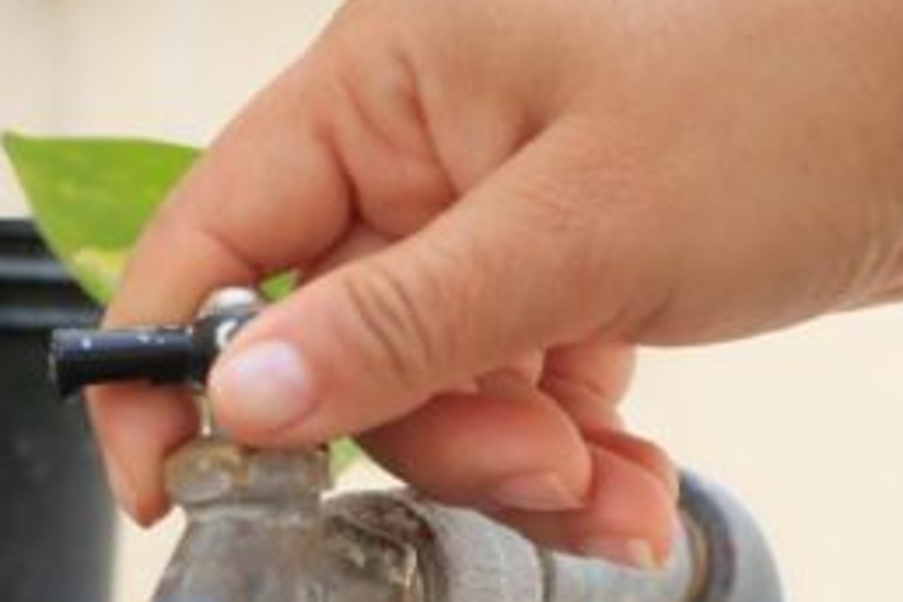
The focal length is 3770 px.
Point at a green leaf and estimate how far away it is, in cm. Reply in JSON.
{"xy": [110, 211], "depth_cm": 61.1}
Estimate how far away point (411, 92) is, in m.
0.52
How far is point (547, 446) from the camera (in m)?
0.53
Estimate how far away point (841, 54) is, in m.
0.48
